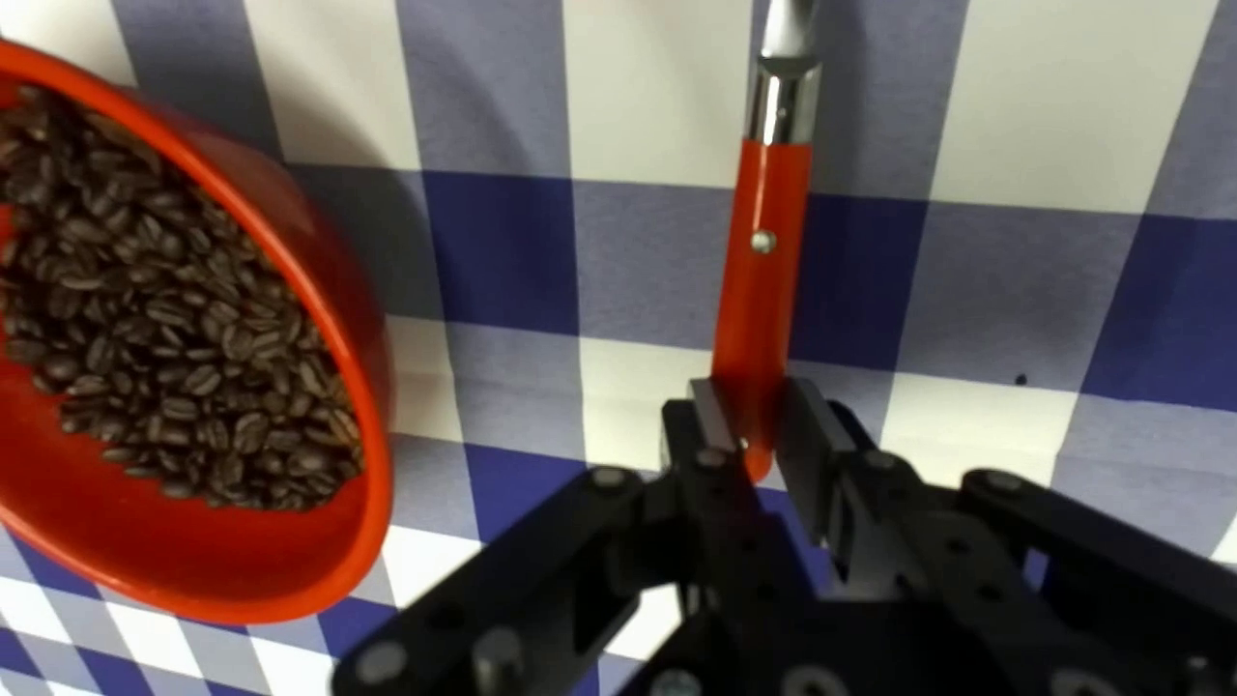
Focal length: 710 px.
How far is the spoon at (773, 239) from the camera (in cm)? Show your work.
True size ~ 1.6 cm
Opposite edges: (729, 234), (802, 243)
Size in the image = sqrt((802 - 729)**2 + (243 - 234)**2) = 74 px
Distance = focal length * true size / size in the image = 710 * 1.6 / 74 = 15.4 cm
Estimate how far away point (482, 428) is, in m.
0.22
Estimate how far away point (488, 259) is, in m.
0.19
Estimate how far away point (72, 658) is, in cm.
37.8
